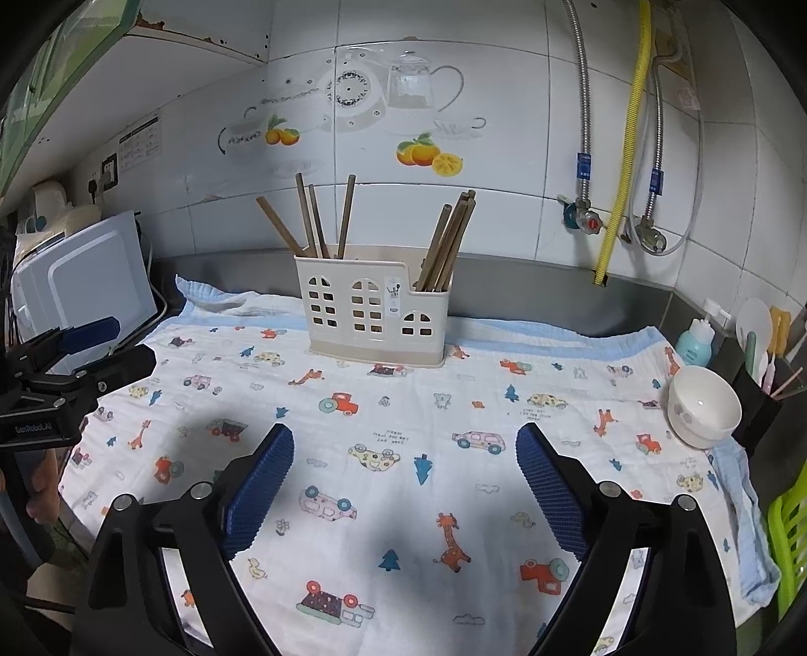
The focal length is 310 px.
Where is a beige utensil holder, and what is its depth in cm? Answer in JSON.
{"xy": [365, 313], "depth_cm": 37.9}
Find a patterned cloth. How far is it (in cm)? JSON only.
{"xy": [404, 534], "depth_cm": 21.8}
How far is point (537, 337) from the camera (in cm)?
47.6
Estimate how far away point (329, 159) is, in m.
0.421
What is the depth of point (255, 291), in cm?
53.2
